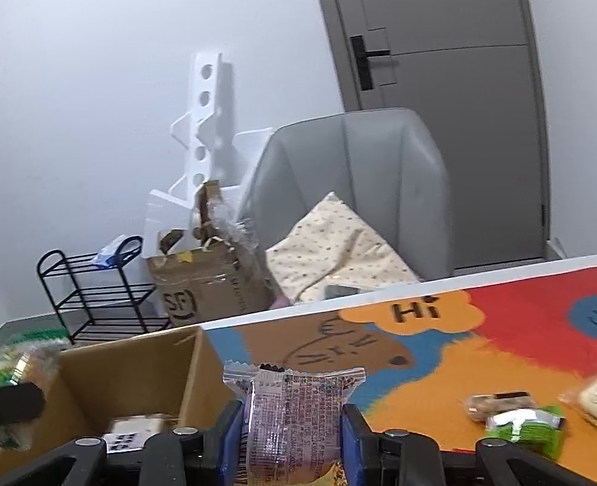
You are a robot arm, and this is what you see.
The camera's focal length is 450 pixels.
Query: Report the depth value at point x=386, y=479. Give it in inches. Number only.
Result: 3.5
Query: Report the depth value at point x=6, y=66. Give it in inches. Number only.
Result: 74.0
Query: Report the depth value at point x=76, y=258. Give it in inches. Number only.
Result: 88.9
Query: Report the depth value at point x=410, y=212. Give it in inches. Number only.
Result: 40.6
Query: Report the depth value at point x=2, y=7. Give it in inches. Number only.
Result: 69.1
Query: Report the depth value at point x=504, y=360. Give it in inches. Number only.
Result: 15.1
